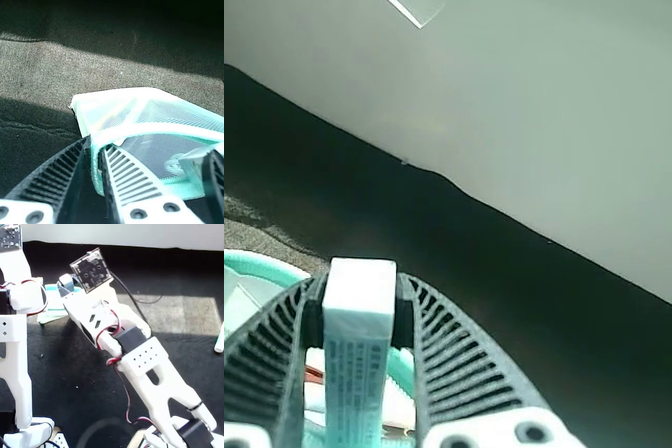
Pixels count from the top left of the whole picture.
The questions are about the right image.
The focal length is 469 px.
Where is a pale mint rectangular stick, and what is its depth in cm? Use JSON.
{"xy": [358, 360], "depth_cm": 12.4}
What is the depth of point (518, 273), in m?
0.42
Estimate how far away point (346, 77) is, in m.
0.54
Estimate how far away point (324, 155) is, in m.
0.53
